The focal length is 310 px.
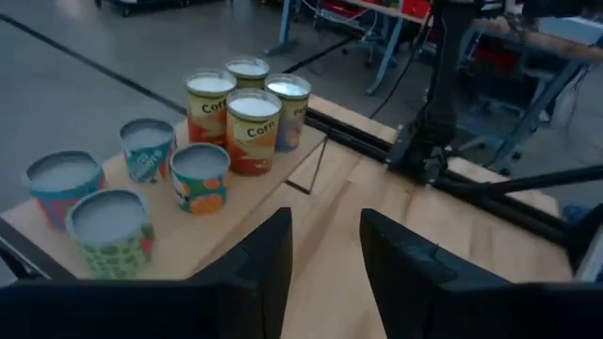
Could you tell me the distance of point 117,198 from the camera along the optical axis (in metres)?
0.29

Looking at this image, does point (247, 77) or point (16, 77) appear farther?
point (16, 77)

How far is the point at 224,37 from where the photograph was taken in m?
3.65

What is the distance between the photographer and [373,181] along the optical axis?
708mm

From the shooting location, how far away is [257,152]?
394 millimetres

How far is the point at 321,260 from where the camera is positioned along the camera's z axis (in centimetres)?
52.0

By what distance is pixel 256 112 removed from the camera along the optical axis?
0.36 m

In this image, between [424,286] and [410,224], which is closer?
[424,286]

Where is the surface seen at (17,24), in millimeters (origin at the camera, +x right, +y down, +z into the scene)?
(-2677, -1379, 2836)

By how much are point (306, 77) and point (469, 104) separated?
160.0 centimetres

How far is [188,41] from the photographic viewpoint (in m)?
3.32

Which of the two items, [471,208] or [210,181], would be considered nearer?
[210,181]

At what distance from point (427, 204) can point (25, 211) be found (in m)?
0.68

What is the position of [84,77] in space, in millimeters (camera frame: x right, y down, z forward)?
(-1740, -751, 2395)

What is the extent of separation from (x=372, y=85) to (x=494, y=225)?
286.1cm

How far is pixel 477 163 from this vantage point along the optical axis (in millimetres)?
2394

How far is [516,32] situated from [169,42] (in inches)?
122.17
